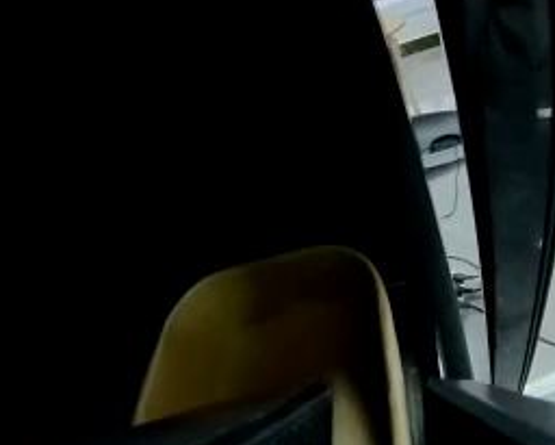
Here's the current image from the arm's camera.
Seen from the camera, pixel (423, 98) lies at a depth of 1.50 m.
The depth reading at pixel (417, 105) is 1.49 m.
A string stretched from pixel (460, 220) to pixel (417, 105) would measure 0.82 m.
